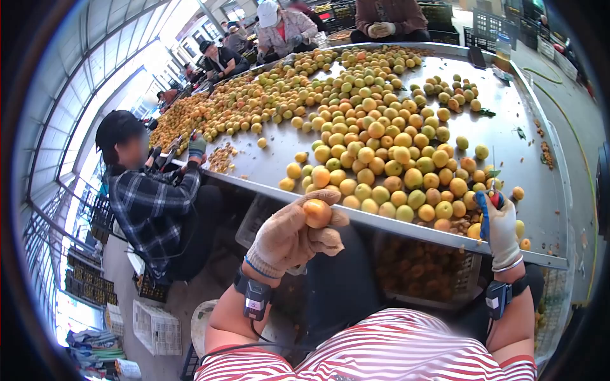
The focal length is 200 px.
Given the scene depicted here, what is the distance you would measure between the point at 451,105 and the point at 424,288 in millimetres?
599

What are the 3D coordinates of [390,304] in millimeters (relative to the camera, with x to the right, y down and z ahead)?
(174, 263, 370)

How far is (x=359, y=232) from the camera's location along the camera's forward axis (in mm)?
434

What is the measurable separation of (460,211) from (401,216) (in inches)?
5.70

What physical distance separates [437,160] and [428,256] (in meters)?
0.339

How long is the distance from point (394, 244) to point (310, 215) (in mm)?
513

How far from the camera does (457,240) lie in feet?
1.009

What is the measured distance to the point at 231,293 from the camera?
0.909ft

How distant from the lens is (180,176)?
2.489ft

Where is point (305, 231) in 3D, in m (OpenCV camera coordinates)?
(-0.014, 0.058, 0.276)

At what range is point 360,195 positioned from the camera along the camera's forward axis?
1.538 feet

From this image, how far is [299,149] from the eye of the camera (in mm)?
691

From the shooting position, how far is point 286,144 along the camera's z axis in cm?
72.2

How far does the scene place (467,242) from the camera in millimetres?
294

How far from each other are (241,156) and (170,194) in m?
0.365

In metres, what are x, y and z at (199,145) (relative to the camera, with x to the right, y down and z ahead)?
(-0.491, -0.194, 0.698)

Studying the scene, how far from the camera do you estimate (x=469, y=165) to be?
0.370m
